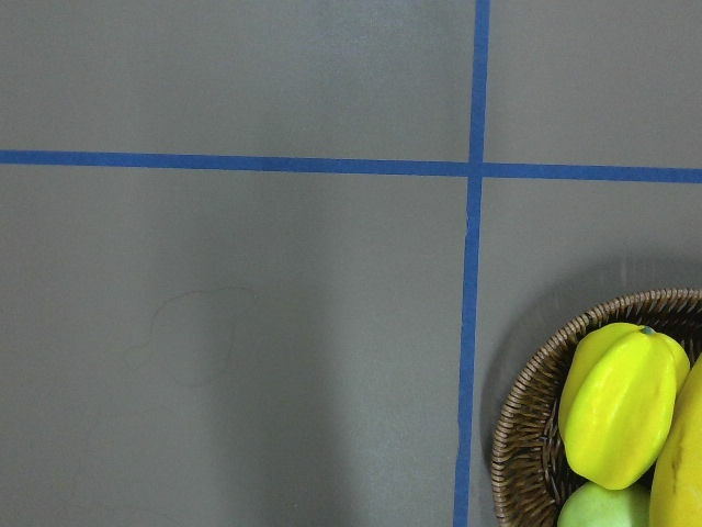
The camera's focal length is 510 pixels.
| the ribbed yellow fruit long side | 3.8 inches. |
